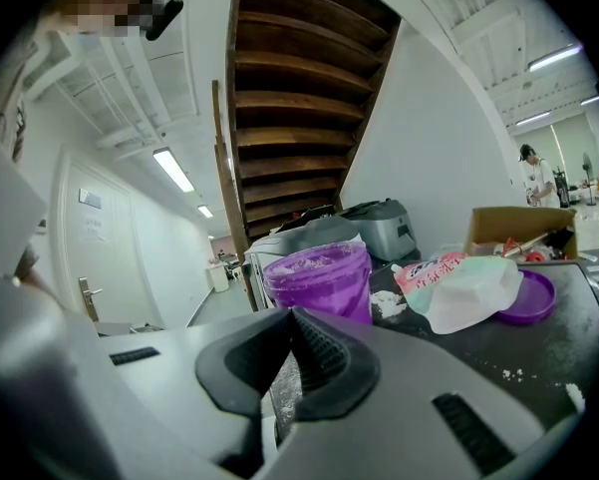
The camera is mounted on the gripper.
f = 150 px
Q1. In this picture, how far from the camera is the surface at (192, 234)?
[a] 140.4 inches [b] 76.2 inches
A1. [a] 140.4 inches

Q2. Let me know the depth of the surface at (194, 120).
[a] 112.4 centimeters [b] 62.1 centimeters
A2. [a] 112.4 centimeters

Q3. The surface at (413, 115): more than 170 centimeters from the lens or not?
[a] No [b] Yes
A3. [a] No

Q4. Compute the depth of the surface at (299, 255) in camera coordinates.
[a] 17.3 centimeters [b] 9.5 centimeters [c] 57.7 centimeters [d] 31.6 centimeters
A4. [d] 31.6 centimeters

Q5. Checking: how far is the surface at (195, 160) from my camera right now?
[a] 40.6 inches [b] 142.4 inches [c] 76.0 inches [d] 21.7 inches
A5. [c] 76.0 inches

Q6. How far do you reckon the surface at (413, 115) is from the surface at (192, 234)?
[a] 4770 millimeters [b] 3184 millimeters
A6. [a] 4770 millimeters

